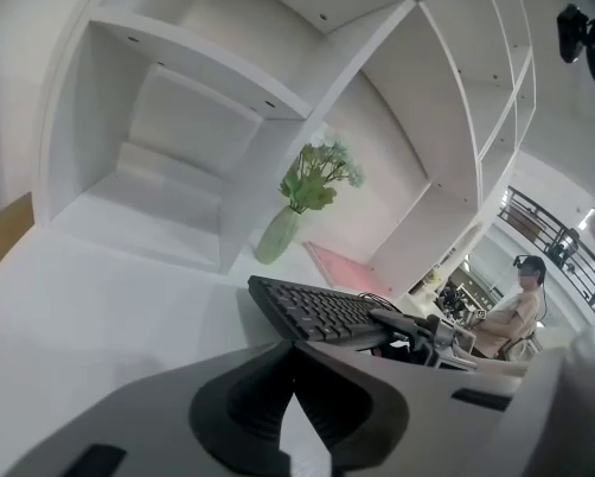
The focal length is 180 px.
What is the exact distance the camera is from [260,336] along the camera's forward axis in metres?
0.21

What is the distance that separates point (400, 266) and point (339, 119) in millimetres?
593

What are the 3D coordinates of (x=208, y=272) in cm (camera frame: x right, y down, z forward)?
(-13.3, 4.9, 24.6)

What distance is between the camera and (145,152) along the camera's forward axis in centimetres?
28.7

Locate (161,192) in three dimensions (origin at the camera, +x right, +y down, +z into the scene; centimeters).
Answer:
(-27.2, -9.8, 30.7)

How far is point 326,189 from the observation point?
0.988 ft

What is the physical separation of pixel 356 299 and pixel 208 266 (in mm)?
272

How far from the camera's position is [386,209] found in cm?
66.8

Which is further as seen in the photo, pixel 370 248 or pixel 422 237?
pixel 370 248

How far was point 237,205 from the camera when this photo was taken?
27.5cm

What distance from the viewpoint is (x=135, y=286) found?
0.509 ft

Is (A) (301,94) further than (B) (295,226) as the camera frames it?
No

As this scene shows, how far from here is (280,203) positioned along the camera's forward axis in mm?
485

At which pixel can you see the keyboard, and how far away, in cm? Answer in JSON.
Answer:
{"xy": [313, 306], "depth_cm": 21.6}

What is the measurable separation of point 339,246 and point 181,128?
1.962 ft

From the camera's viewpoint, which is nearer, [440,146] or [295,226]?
[295,226]

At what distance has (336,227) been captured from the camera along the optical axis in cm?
61.5

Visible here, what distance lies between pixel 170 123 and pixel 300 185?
0.30 metres
